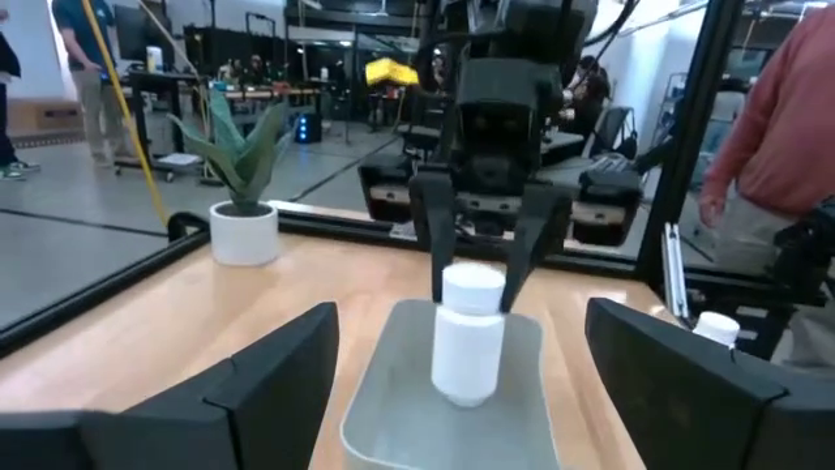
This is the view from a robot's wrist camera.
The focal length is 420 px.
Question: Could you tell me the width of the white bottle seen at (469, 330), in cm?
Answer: It's about 3.8 centimetres across.

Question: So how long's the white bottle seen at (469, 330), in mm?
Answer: 81 millimetres or so.

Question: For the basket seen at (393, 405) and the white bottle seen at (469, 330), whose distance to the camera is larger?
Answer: It's the basket.

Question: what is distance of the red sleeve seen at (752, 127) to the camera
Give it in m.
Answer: 1.320 metres, roughly.

